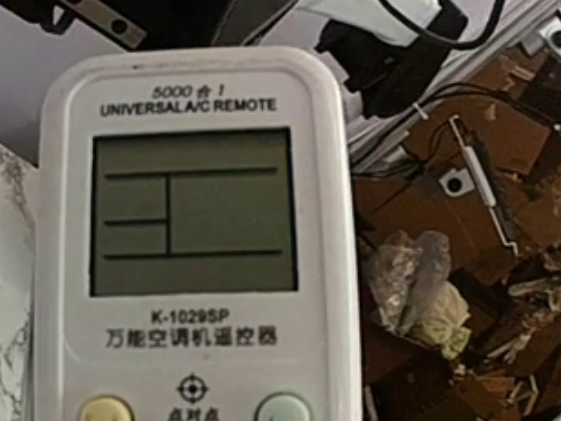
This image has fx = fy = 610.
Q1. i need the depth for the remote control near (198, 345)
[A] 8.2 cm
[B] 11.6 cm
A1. [A] 8.2 cm

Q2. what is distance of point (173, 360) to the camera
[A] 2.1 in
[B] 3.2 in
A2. [B] 3.2 in

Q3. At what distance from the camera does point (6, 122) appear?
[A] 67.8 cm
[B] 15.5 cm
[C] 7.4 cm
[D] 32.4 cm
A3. [A] 67.8 cm

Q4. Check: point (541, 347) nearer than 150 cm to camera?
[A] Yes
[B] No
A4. [B] No

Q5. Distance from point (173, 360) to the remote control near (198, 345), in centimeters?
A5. 0.4 cm

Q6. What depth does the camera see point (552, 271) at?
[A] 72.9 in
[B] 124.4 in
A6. [B] 124.4 in

